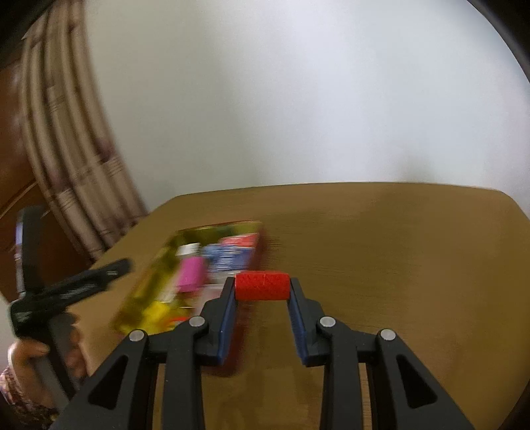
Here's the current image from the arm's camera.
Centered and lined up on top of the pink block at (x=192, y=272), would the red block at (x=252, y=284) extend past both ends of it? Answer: no
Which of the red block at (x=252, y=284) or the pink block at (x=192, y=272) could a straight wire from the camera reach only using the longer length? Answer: the pink block
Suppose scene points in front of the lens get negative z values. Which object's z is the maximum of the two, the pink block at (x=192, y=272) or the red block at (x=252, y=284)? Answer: the red block
